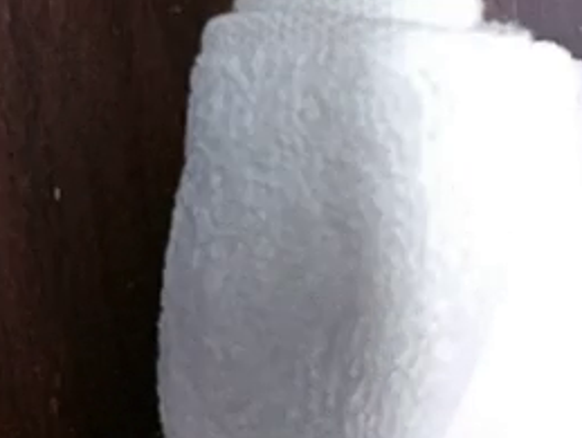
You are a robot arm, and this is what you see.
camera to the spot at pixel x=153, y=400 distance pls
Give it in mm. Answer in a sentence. The z-distance from the camera to the spot at pixel x=153, y=400 is 105 millimetres.
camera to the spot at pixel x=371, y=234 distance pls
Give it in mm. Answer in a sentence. The z-distance from the camera to the spot at pixel x=371, y=234 is 71 millimetres.
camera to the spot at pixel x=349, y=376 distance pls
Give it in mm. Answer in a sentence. The z-distance from the camera to the spot at pixel x=349, y=376 is 73 millimetres.
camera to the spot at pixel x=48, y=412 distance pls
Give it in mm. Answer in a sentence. The z-distance from the camera to the spot at pixel x=48, y=412 is 96 millimetres.
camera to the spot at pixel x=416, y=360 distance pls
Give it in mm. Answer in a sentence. The z-distance from the camera to the spot at pixel x=416, y=360 is 72 millimetres.
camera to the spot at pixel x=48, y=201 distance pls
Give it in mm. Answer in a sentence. The z-distance from the camera to the spot at pixel x=48, y=201 is 94 millimetres.
